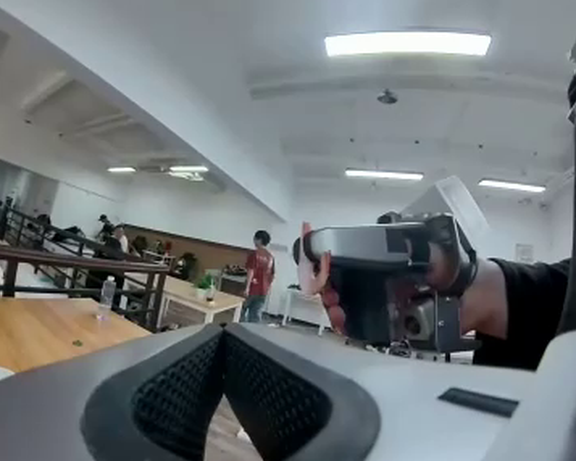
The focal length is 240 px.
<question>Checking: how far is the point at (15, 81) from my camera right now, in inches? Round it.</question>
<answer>86 inches</answer>
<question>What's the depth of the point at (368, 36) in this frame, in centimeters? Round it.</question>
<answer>123 centimeters</answer>
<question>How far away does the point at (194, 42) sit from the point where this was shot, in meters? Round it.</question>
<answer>1.62 meters</answer>
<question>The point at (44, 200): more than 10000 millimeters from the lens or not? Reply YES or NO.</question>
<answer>NO</answer>
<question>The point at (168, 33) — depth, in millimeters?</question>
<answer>1341 millimeters</answer>
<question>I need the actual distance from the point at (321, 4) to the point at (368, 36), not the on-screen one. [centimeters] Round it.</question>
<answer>74 centimeters</answer>
